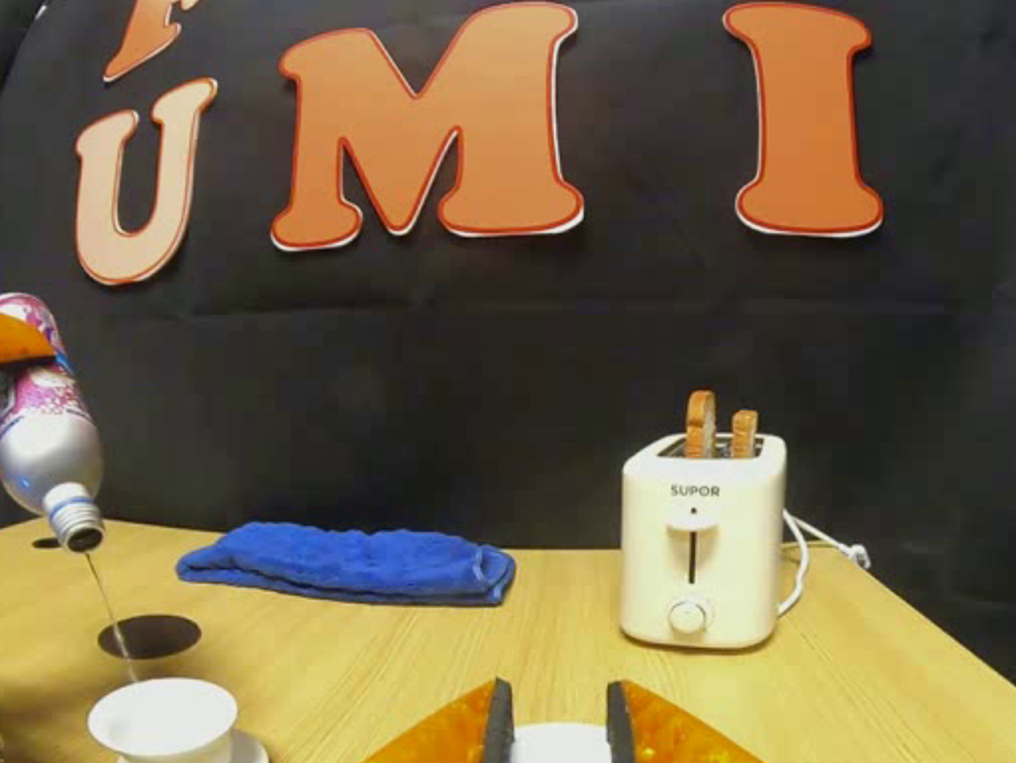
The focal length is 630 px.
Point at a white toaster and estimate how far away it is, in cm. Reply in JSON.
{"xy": [700, 530], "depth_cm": 44.3}
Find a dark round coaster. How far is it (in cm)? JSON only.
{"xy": [152, 636], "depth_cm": 45.3}
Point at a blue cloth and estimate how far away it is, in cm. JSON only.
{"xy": [399, 566], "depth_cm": 62.7}
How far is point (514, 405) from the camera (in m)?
0.698
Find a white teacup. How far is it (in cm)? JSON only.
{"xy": [160, 720], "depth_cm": 25.3}
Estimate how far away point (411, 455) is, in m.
0.727
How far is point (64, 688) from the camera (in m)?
0.333
